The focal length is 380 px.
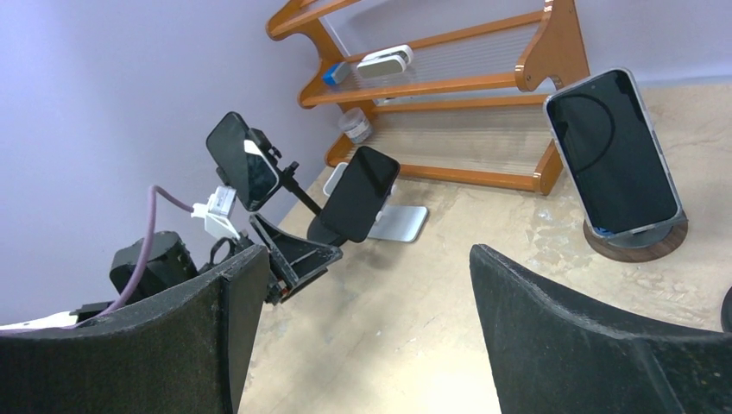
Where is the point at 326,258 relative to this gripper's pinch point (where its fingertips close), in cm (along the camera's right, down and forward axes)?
(-5.8, 4.2, 33.0)

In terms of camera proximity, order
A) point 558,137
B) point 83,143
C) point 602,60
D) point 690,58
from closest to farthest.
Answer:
1. point 558,137
2. point 690,58
3. point 602,60
4. point 83,143

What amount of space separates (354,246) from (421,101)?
13.81 inches

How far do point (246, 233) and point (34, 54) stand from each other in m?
0.444

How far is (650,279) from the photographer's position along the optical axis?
363 millimetres

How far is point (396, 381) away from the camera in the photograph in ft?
1.451

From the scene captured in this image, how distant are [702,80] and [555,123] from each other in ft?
1.002

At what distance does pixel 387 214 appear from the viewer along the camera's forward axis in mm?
635

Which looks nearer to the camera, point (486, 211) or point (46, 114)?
point (486, 211)

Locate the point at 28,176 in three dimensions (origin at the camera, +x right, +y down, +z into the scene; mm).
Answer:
(-532, -57, 571)

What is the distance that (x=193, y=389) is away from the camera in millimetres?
87

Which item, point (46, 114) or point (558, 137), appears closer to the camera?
point (558, 137)

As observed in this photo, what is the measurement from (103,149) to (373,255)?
1.596 ft

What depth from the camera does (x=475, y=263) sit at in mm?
144

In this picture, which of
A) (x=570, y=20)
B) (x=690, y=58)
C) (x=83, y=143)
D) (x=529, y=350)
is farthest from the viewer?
(x=83, y=143)

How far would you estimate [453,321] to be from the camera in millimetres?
452

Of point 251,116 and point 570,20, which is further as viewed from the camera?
point 251,116

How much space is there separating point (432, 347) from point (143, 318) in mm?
412

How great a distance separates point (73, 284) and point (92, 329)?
29.12 inches

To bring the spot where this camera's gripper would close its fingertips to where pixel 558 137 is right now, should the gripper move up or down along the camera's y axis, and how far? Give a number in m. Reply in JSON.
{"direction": "up", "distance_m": 0.087}

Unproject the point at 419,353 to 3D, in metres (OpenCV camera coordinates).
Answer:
(0.056, 0.168, 0.449)

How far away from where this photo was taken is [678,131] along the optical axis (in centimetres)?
44.7

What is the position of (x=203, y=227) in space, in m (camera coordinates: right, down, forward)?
(-0.339, 0.028, 0.747)

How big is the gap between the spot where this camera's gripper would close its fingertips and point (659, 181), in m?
0.318

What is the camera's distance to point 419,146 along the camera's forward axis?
72.1cm

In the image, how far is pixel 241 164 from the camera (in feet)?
1.795

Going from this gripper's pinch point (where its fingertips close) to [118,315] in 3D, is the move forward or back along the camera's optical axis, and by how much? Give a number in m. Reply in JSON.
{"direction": "back", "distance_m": 0.069}
